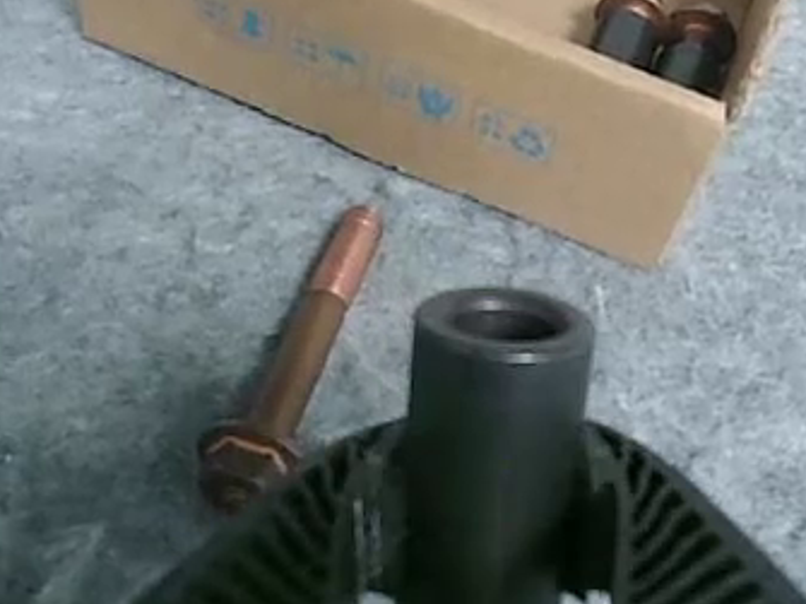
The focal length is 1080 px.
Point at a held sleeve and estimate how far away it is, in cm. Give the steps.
Pixel: (496, 436)
Opposite edges: (392, 460), (573, 486)
Size in the image = √((573 - 392)² + (486 - 460)²) = 183 px
Actual size ≈ 2.0 cm
Depth = focal length × actual size / size in the image = 1080 × 2.0 / 183 = 11.8 cm
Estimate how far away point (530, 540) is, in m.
0.118
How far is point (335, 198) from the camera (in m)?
0.250
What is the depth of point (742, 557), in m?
0.101
